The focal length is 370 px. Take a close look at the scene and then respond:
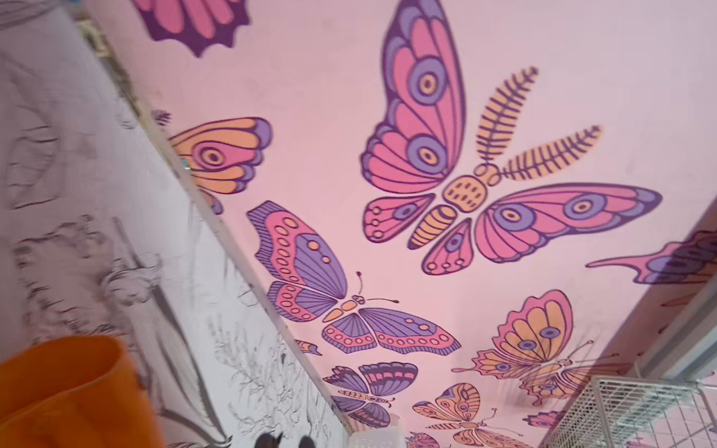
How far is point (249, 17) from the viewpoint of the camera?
0.698 feet

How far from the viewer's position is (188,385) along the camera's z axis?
0.254 metres

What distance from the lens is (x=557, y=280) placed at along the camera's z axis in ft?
1.230

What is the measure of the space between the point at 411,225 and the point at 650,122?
0.157 m

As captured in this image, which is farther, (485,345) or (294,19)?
(485,345)

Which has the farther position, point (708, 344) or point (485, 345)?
point (485, 345)

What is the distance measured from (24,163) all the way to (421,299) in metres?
0.369

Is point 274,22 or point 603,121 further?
point 603,121

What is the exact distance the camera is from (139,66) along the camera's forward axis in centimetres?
23.2

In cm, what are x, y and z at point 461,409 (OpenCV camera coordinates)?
(17.3, 30.6, 67.0)

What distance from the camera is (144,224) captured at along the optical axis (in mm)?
219

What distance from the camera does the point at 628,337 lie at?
43.5 cm

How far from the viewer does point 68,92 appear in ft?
0.563

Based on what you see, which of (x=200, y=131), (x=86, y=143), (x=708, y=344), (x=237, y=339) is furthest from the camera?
(x=708, y=344)

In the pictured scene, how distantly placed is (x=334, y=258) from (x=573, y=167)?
0.204 m

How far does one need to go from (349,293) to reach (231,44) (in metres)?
0.278

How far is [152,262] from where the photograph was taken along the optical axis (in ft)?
0.740

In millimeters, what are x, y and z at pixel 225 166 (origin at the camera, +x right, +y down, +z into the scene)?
(-112, -45, 295)

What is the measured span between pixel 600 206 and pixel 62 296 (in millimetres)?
355

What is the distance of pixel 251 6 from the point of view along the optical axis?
0.684 ft

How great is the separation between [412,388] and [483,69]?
516mm

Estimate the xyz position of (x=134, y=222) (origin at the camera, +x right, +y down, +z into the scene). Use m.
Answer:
(-0.143, -0.001, 0.211)

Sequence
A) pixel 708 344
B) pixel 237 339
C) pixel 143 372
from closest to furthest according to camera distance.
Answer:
pixel 143 372 < pixel 237 339 < pixel 708 344
